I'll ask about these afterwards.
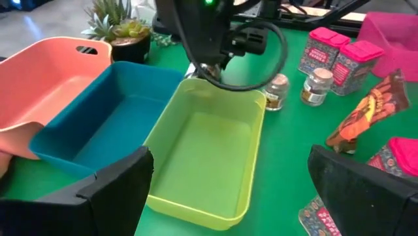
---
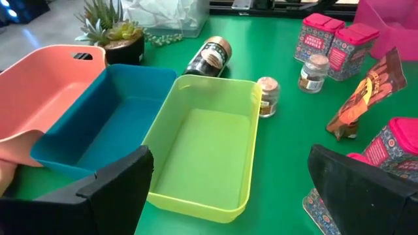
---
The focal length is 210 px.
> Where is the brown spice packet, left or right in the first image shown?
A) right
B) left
A
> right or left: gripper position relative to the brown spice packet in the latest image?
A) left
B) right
A
